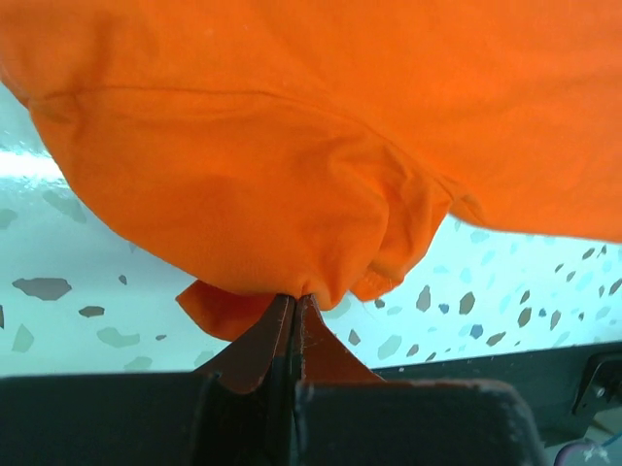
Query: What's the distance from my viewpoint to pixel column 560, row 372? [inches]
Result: 14.0 inches.
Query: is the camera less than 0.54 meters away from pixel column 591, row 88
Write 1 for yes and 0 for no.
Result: 1
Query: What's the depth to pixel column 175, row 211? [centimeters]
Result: 16.1 centimeters.
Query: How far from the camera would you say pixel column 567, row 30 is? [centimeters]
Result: 21.4 centimeters.
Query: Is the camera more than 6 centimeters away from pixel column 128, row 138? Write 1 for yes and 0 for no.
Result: 1
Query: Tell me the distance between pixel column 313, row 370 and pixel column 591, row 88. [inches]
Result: 10.6 inches.
